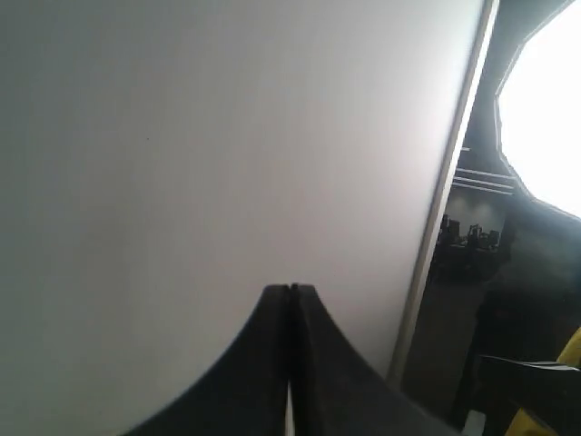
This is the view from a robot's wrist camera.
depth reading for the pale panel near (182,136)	72.2 cm
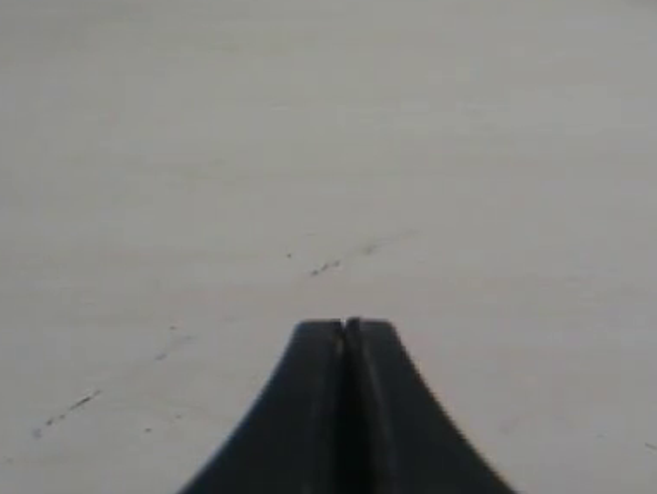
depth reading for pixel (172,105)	48.5 cm
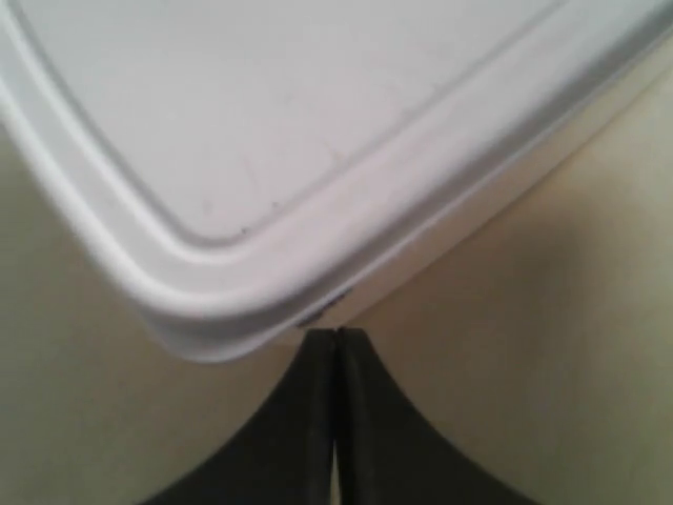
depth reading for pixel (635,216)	14.4 cm
